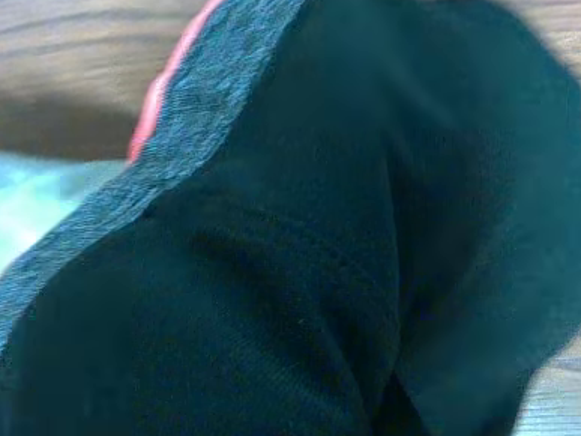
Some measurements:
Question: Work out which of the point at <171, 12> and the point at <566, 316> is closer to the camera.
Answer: the point at <566, 316>

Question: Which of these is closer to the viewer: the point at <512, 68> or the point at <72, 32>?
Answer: the point at <512, 68>

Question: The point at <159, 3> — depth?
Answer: 272 millimetres

